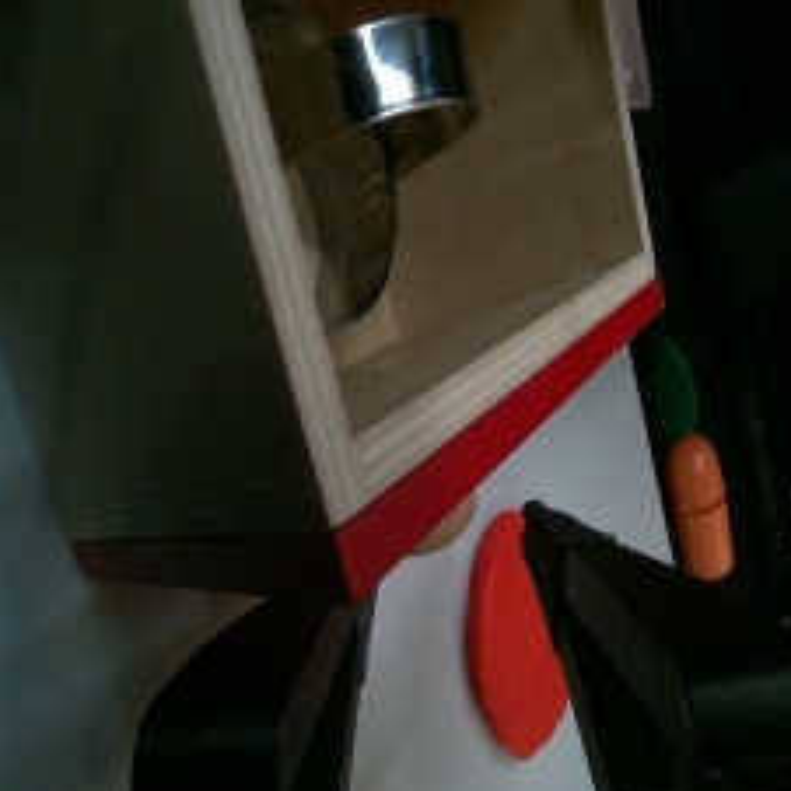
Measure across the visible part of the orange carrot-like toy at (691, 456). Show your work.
Actual span ~ 2.7 cm
Endpoints: (667, 460), (712, 453)
Apparent span = sqrt((712 - 667)**2 + (460 - 453)**2) = 46 px
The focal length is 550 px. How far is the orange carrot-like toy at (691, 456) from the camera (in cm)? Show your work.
Distance from the camera = focal length * actual span / apparent span = 550 * 2.7 / 46 = 32.3 cm
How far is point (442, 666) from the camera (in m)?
0.170
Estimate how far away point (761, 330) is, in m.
0.585
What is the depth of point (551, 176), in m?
0.120
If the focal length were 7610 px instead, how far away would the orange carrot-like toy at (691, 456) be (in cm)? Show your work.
Distance from the camera = focal length * actual span / apparent span = 7610 * 2.7 / 46 = 446.7 cm
